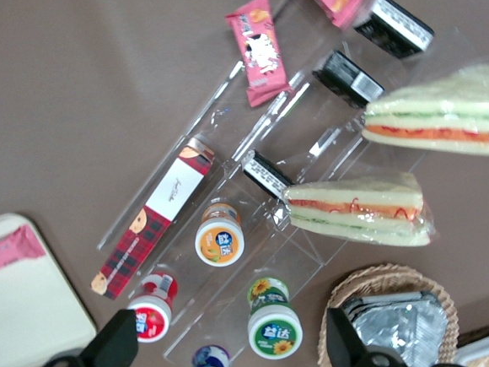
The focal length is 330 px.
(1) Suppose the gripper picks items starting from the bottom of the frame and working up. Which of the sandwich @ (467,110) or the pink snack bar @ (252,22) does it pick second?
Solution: The pink snack bar.
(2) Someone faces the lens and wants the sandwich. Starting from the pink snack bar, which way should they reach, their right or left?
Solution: Left.
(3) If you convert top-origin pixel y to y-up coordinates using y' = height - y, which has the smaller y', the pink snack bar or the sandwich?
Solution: The sandwich.
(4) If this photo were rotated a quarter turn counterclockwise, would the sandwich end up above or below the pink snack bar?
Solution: Above.
